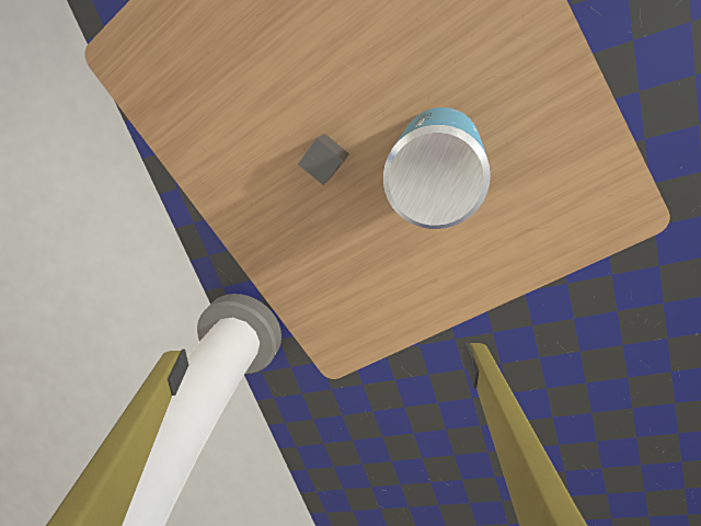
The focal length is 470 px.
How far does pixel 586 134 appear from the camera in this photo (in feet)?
1.224

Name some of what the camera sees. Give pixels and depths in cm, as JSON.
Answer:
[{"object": "can", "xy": [437, 170], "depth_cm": 28.7}, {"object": "block", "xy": [323, 159], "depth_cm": 39.4}]

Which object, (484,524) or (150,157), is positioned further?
(484,524)

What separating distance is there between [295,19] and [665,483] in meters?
0.578

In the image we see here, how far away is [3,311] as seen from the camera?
4.668 feet

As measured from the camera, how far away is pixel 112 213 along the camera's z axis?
1.206 m

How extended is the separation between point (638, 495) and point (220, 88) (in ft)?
1.939

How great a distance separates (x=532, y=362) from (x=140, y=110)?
44.8cm

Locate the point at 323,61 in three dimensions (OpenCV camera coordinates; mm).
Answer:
(-22, -168, 391)

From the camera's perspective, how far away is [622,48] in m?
0.346

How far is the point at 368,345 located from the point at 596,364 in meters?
0.222

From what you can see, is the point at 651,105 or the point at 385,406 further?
the point at 385,406

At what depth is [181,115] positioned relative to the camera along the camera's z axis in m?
0.434

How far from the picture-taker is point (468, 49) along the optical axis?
0.366 m

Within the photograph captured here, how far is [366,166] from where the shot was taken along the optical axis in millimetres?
418

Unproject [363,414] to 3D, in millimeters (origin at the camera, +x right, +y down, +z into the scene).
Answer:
(14, 172, 531)

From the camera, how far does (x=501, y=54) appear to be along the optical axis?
0.363 m
